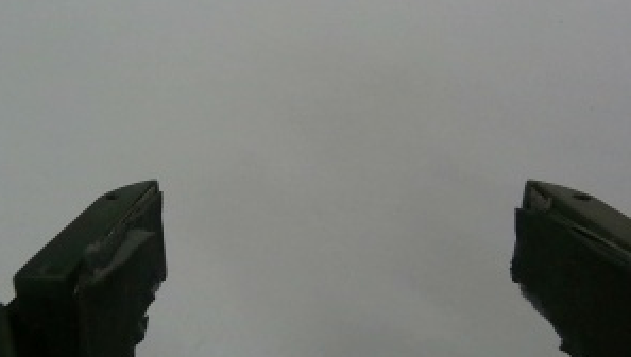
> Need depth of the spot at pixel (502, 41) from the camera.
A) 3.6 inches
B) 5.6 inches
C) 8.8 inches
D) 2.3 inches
C
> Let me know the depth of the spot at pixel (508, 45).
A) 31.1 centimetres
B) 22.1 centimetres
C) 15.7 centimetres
B
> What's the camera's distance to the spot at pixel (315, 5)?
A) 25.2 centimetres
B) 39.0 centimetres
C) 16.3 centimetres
A
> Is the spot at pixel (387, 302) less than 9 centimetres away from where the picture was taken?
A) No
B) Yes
A
